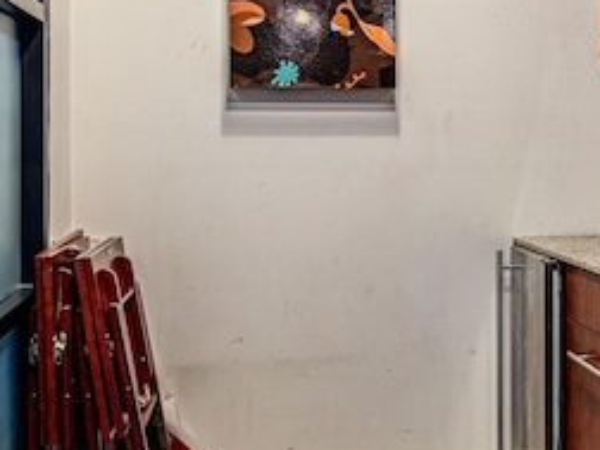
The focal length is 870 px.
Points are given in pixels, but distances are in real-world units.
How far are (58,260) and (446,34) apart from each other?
1.36 metres

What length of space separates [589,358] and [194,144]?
1.32 m

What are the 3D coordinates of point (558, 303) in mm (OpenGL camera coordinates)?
(727, -222, -2403)

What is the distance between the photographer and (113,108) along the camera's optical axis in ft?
8.86

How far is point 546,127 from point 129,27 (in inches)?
53.7

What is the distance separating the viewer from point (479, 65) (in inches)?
109

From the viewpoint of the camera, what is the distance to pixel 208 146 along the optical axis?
8.96 feet

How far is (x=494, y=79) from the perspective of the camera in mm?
2785

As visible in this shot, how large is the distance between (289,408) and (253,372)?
161 millimetres

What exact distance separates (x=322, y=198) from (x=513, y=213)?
0.64 metres

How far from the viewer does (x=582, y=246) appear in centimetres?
253

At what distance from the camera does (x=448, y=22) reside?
2743 mm

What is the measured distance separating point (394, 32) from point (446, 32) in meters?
0.19

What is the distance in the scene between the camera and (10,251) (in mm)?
2350

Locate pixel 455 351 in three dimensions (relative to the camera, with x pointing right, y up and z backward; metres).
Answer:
(0.52, -0.41, -2.86)

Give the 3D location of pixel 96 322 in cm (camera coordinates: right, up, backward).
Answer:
(-47, -22, -219)

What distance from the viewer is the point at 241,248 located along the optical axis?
9.11ft

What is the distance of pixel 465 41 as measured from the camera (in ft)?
9.05
